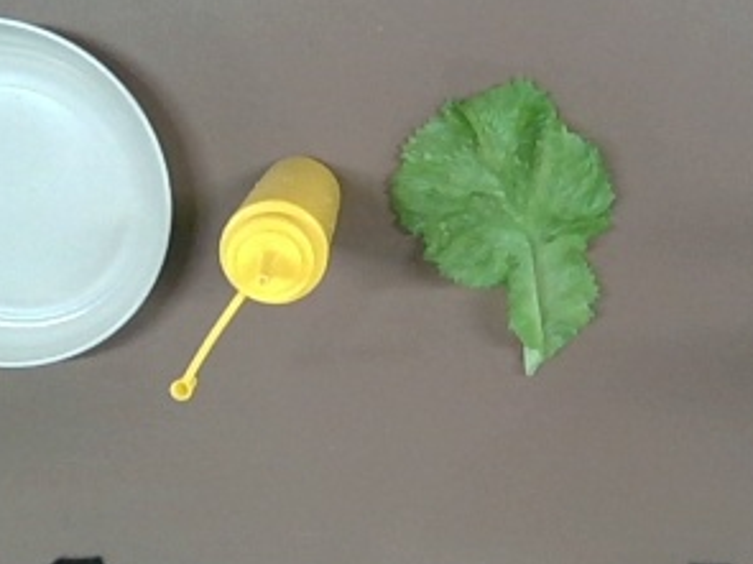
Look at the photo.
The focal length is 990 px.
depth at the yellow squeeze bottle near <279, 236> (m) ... 0.430
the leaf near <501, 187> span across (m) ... 0.137
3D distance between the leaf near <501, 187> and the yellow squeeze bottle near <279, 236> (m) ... 0.155
